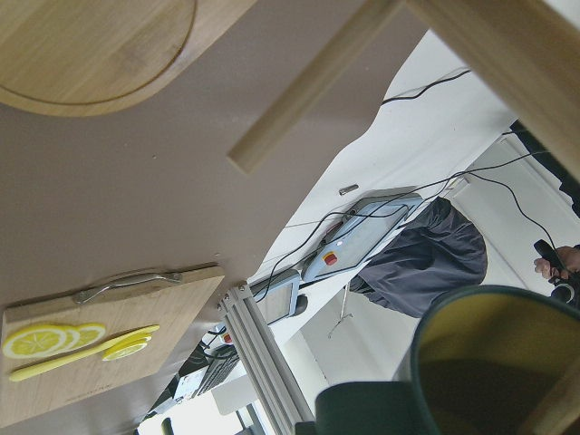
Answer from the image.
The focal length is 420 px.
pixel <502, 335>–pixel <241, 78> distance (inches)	9.3
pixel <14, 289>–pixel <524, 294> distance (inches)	15.9
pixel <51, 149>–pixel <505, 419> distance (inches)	11.6
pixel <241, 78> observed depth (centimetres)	30.6
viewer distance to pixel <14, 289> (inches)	14.9
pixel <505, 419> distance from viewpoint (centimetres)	17.6
